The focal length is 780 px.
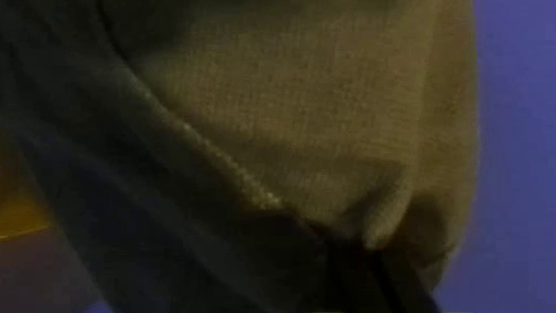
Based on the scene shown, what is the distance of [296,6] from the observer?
6.46 inches

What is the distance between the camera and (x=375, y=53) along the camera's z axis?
0.166 metres

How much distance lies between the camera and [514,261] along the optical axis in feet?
1.383

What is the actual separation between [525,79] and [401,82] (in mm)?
265

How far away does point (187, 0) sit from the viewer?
0.163 meters

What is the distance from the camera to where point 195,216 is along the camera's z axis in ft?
0.552

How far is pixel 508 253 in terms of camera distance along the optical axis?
0.423 metres

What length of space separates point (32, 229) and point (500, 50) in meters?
0.262

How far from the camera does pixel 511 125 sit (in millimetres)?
417

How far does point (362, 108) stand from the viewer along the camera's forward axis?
6.51 inches

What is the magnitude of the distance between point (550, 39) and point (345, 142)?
0.274 metres

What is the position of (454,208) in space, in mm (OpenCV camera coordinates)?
(41, 12, 182)

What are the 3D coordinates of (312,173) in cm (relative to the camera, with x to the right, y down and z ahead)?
(0.7, 0.4, 16.4)

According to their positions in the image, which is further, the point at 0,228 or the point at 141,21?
the point at 0,228

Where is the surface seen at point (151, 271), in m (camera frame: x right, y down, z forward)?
(-0.031, 0.028, 0.186)

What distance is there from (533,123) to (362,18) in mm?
271

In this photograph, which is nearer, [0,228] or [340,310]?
[340,310]

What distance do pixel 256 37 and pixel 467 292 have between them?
12.24 inches

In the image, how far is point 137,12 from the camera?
16.2 centimetres

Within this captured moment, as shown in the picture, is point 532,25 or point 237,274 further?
point 532,25

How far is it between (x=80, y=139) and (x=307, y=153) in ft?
0.168
